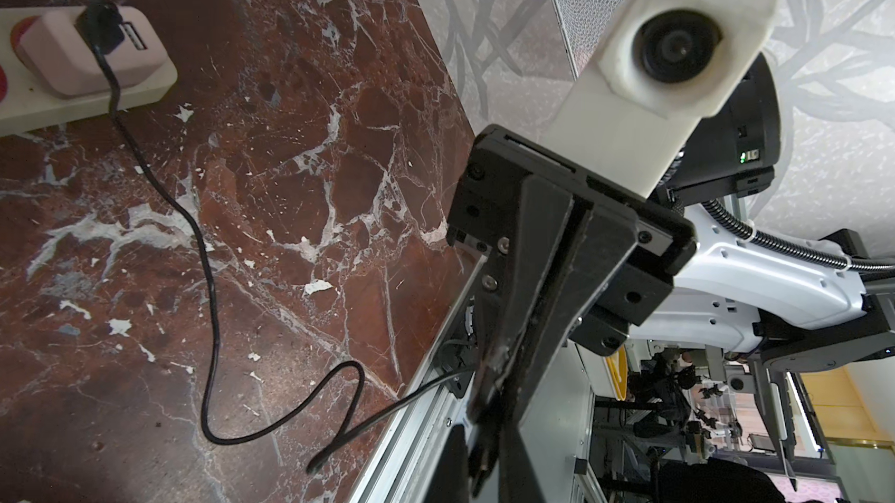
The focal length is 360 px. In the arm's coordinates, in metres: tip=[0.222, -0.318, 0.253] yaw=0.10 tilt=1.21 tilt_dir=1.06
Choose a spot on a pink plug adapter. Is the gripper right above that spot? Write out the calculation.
Pink plug adapter: at (143, 53)
Where the gripper would land: (145, 419)
Error right in the picture ≈ -0.072 m
Error up in the picture ≈ 0.163 m
Picture right, in the arm's axes = (cos(yaw), sin(yaw)) = (cos(0.10), sin(0.10)) = (0.995, 0.100)
Picture up, in the arm's axes = (-sin(yaw), cos(yaw)) = (-0.100, 0.995)
Move = error right · picture right + error up · picture up = -0.072 · (0.995, 0.100) + 0.163 · (-0.100, 0.995) = (-0.088, 0.155) m
New position = tip + move = (0.222, -0.318) + (-0.088, 0.155) = (0.134, -0.163) m
Length of the move = √((-0.088)² + 0.155²) = 0.178 m
Lined up (within 0.02 m)? 0.178 ≥ 0.02, so no
